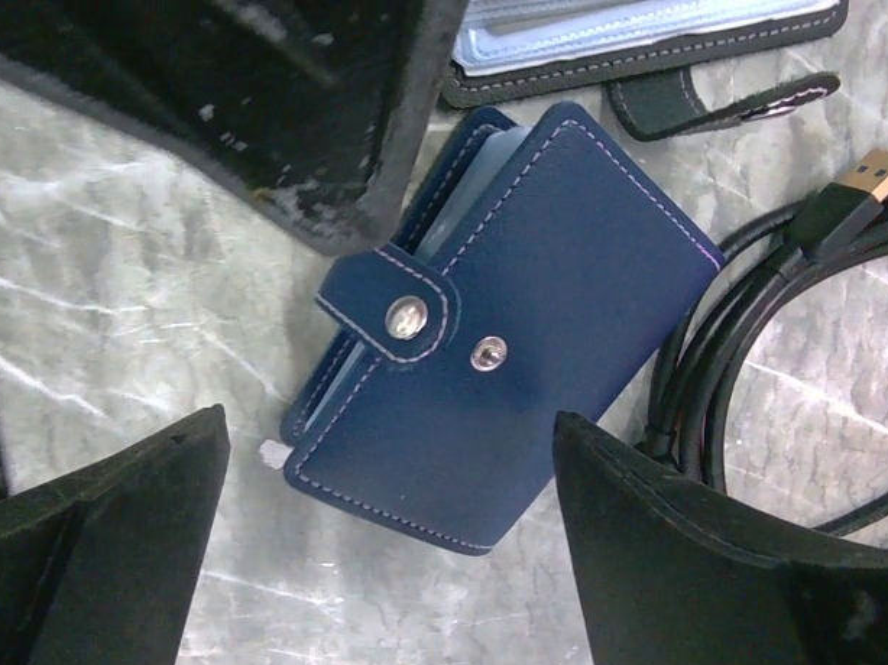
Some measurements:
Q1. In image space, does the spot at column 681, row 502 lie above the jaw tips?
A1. No.

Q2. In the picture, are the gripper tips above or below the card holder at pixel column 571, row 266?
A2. In the picture, the gripper tips are below the card holder at pixel column 571, row 266.

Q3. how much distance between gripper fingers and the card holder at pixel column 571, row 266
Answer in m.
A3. Around 0.056 m, I'd say.

